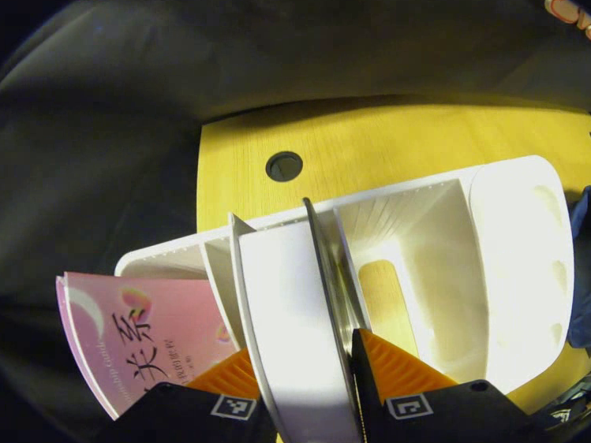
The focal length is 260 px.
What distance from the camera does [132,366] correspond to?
0.097 meters

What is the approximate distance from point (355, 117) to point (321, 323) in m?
0.369

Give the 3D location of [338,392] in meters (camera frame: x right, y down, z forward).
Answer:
(0.015, 0.077, 0.077)

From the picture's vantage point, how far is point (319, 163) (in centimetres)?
35.5

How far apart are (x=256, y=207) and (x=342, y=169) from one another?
136 mm

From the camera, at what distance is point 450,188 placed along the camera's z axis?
0.147m

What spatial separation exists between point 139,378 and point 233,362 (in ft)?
0.217

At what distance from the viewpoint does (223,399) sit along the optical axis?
0.065 m

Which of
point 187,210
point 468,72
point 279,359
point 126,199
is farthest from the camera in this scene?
point 187,210

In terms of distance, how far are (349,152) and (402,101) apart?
0.156 m

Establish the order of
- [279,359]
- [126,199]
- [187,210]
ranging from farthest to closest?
[187,210] → [126,199] → [279,359]

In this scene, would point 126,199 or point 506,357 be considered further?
point 126,199

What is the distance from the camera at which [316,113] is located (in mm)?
375

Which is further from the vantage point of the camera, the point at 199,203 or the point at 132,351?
the point at 199,203

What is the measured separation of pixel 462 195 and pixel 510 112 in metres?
0.451

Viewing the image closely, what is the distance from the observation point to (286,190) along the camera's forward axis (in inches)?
13.93

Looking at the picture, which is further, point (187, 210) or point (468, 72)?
point (187, 210)

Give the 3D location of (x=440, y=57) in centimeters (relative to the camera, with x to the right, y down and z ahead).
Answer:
(16.8, -23.0, 20.5)

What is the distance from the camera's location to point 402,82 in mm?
274

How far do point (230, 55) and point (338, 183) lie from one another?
0.236m

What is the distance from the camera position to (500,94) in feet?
0.912

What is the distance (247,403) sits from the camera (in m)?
0.064

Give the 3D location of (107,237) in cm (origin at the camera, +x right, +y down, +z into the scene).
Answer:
(-30.2, 2.7, 32.0)
